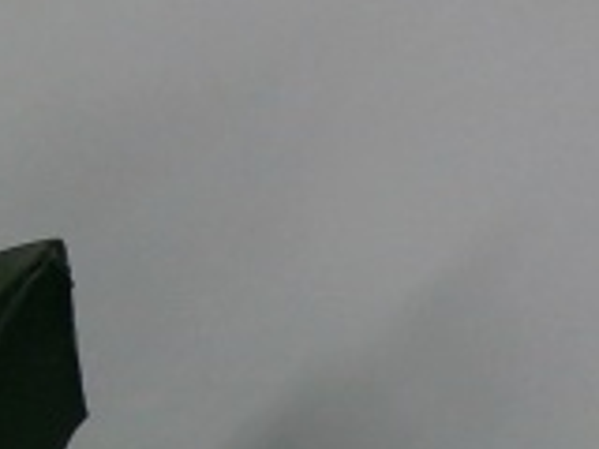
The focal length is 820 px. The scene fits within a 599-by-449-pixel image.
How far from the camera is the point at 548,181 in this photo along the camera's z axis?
181 mm

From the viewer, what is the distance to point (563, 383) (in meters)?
0.157

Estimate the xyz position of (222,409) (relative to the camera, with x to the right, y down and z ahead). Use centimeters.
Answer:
(-1.4, 3.5, 15.3)

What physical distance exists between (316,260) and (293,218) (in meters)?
0.011

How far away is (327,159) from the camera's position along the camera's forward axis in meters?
0.184

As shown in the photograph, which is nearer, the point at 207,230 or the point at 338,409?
the point at 338,409

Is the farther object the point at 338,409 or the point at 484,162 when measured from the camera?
the point at 484,162

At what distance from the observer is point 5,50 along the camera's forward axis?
0.199 metres

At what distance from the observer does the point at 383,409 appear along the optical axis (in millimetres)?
154

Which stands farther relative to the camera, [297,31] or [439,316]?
[297,31]

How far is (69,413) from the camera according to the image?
0.094 metres

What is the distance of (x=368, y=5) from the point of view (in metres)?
0.209

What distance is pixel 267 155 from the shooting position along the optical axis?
184 mm

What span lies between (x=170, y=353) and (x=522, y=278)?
0.074 metres

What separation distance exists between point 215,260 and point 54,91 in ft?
0.197

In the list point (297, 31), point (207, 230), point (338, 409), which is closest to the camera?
point (338, 409)

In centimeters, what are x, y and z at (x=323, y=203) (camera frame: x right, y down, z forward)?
(0.5, -0.4, 17.8)

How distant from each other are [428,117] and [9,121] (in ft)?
0.317

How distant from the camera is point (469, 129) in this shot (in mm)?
189

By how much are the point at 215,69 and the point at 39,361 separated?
0.123m

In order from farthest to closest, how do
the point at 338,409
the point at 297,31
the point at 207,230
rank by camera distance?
the point at 297,31 > the point at 207,230 > the point at 338,409

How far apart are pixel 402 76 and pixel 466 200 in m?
0.037

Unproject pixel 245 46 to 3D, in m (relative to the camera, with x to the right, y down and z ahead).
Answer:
(-0.013, -0.044, 0.201)
